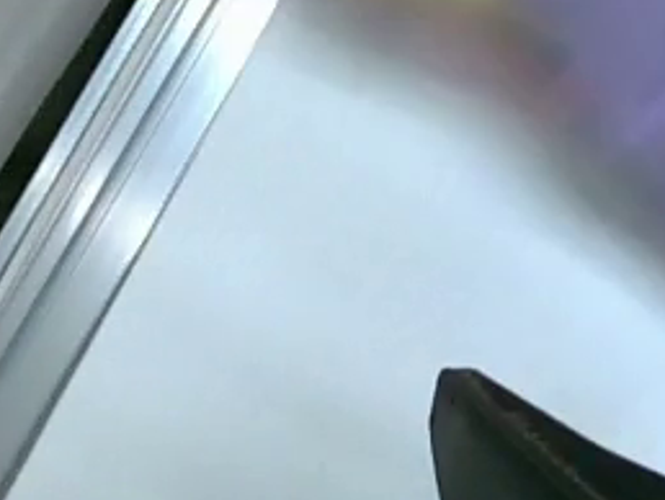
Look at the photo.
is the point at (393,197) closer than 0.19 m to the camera No
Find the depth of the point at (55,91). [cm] 46.2
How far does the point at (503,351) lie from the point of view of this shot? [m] 0.351
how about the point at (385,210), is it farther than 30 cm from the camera Yes
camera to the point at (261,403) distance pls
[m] 0.367
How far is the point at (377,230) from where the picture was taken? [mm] 368
